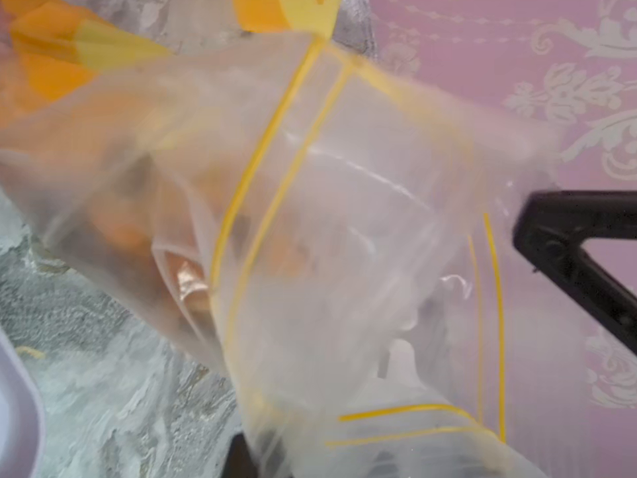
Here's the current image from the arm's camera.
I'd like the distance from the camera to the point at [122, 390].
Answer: Depth: 206 millimeters.
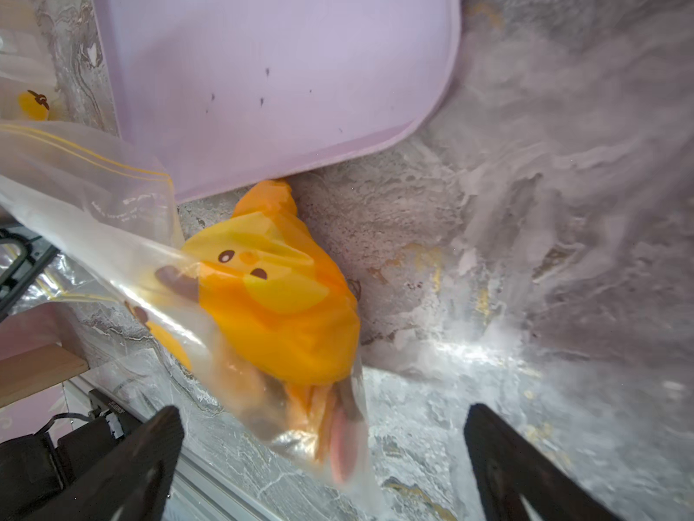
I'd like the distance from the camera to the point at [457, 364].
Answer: Depth: 143 millimeters.
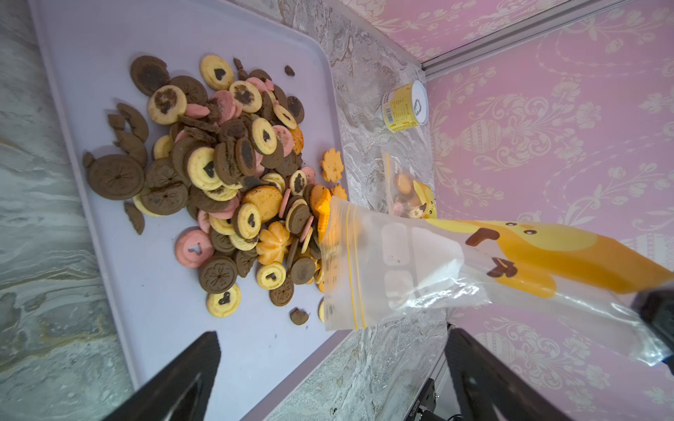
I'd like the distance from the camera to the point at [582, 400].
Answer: Depth: 572 millimeters.
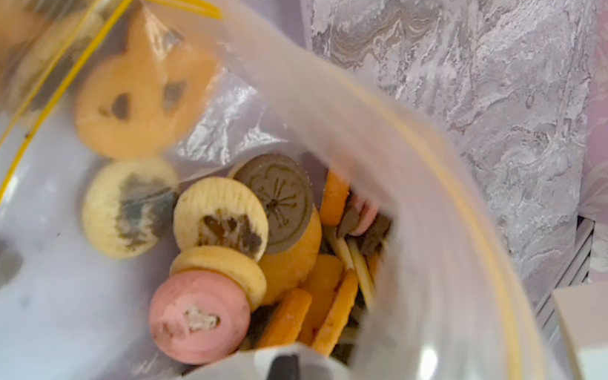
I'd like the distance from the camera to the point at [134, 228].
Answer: Depth: 154 millimeters.
